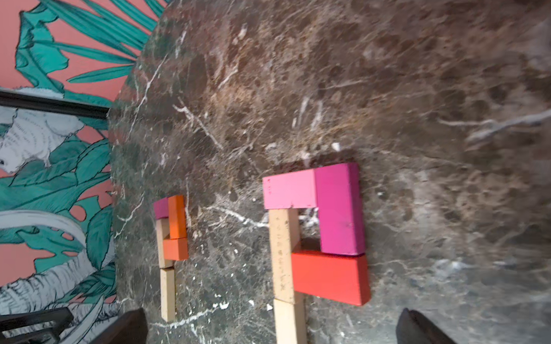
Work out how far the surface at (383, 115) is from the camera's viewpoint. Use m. 0.179
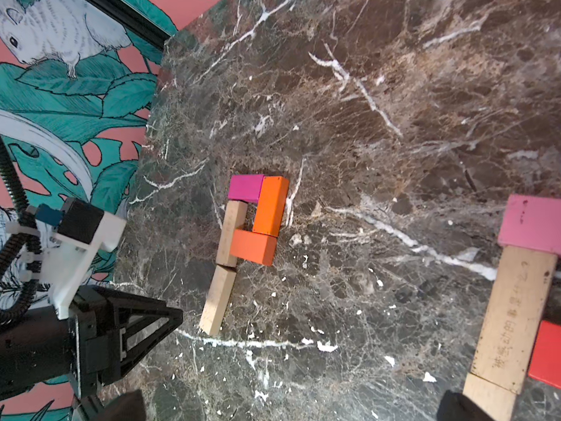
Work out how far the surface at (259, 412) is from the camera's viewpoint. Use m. 0.289
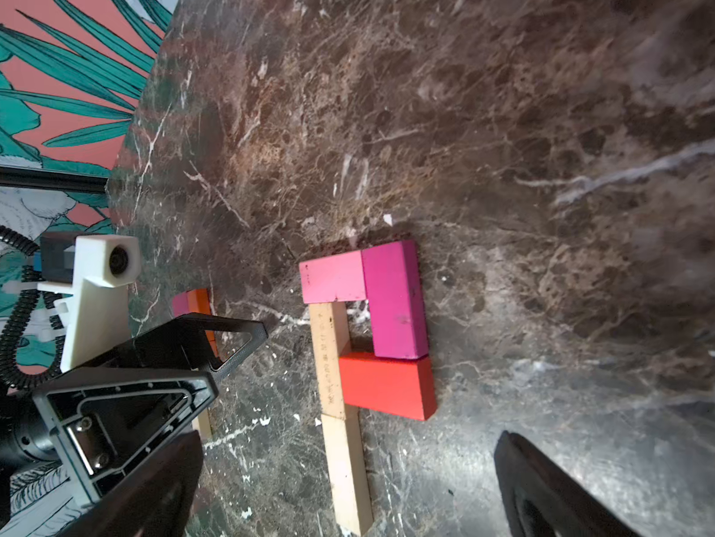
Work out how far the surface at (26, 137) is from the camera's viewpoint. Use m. 0.534
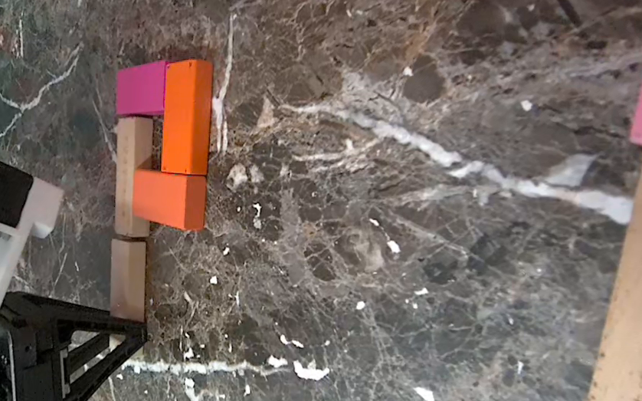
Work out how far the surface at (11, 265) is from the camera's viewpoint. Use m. 0.261
